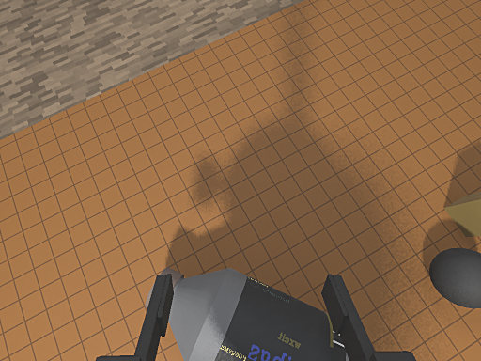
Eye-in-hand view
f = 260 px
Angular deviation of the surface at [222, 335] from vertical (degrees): 89
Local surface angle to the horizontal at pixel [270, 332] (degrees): 22
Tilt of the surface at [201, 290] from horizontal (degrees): 49
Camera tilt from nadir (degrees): 16
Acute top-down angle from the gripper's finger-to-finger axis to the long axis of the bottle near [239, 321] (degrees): 23
